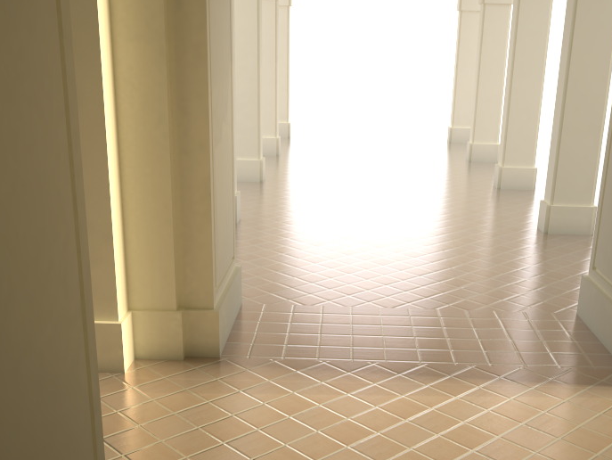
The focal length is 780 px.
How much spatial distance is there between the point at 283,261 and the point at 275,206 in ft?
11.5

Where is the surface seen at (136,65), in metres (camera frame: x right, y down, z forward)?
(-1.28, -1.24, 6.15)

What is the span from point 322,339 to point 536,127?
946cm

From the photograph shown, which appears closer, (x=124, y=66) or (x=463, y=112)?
(x=124, y=66)

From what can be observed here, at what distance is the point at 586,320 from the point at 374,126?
65.4ft

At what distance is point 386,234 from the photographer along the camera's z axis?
446 inches

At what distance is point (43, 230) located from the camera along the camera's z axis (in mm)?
2847

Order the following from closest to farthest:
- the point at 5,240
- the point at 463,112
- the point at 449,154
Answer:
the point at 5,240 < the point at 449,154 < the point at 463,112

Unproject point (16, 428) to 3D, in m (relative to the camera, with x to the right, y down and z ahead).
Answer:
(-0.97, 0.66, 2.59)

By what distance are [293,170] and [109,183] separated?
36.4ft

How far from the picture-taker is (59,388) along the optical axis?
118 inches

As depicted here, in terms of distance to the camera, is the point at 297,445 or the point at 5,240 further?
the point at 297,445

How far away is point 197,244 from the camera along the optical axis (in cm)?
655

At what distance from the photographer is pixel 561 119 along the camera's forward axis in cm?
1130

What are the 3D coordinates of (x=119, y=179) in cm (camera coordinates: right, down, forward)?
(-148, -39, 633)

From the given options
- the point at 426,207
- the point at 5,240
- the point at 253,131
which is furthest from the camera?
the point at 253,131

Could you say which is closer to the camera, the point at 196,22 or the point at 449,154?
the point at 196,22

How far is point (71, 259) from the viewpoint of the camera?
10.3 feet

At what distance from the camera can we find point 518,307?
818cm

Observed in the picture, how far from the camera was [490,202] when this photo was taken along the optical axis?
1392 centimetres

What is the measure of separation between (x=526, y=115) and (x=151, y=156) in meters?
10.4

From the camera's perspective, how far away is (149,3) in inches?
238

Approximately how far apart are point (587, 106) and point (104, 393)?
8.20 metres
